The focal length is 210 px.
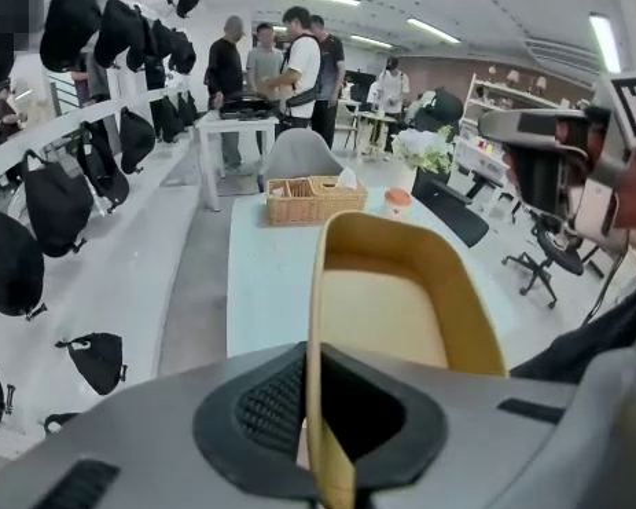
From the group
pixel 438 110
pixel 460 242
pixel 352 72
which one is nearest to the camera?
pixel 460 242

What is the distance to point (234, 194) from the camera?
1953 mm

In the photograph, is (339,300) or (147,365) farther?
(147,365)

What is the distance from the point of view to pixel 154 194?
4.933 feet

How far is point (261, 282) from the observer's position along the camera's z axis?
0.45 meters

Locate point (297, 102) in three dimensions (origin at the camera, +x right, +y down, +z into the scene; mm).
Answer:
(-163, -1248, 1452)

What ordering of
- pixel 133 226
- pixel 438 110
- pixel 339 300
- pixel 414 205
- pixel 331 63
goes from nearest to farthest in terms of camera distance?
pixel 339 300
pixel 414 205
pixel 438 110
pixel 133 226
pixel 331 63

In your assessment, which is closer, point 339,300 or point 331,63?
point 339,300

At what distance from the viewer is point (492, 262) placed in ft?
5.44

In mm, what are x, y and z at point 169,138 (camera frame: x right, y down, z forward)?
(-835, -646, 908)

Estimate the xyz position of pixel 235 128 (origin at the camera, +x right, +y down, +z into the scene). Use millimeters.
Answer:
(-589, -898, 1271)

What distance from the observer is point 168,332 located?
0.93 meters

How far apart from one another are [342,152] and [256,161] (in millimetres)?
1555

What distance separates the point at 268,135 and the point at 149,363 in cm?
155.4

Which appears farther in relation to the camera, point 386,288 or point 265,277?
point 265,277

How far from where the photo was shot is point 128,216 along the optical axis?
0.60 meters

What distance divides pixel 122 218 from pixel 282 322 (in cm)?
70.8

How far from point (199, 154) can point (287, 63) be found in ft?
3.31

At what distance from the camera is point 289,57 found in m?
1.18

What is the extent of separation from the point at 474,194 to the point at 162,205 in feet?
7.80

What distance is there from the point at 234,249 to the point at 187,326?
0.78 metres

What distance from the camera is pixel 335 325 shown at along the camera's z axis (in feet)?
0.49

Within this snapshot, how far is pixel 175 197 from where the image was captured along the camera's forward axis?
1.51 metres
